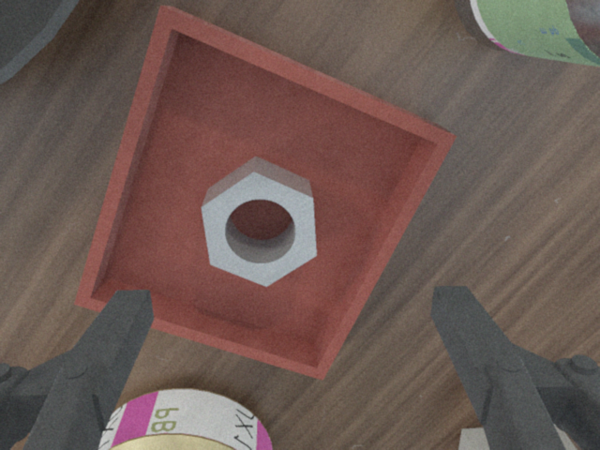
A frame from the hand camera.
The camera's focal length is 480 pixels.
Seen from the camera, of the spot at pixel (204, 349) and the tray at (211, 137) the further one is the spot at pixel (204, 349).
The distance between the camera and the nut at (249, 250) comes out to 7.2 inches.
The picture puts the spot at pixel (311, 128) at a depth of 7.0 inches.
The spot at pixel (550, 95) lies at roughly 7.1 inches from the camera.
Compared with the spot at pixel (276, 231), the spot at pixel (429, 347) is farther from the lens by 1.2 inches.
The z-distance from the camera to the spot at pixel (406, 303) is 8.4 inches.
The depth of the spot at pixel (326, 348) is 7.8 inches.
